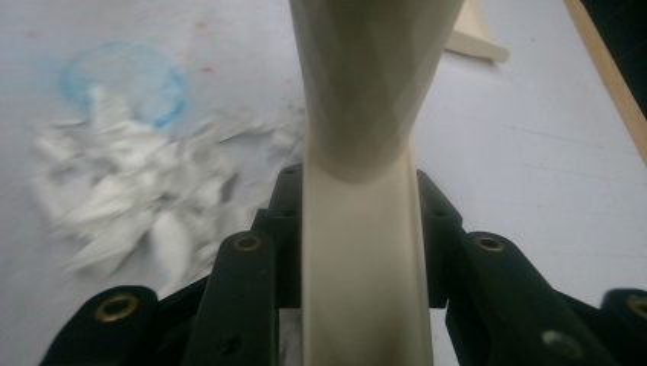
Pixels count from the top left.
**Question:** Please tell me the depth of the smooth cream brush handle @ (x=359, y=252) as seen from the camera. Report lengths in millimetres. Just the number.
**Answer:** 77

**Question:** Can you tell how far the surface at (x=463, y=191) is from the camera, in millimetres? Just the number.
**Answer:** 191

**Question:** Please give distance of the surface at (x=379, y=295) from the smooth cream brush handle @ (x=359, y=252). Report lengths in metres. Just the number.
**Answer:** 0.010

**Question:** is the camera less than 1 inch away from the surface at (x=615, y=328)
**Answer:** No.

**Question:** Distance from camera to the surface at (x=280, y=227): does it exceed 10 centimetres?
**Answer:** No.

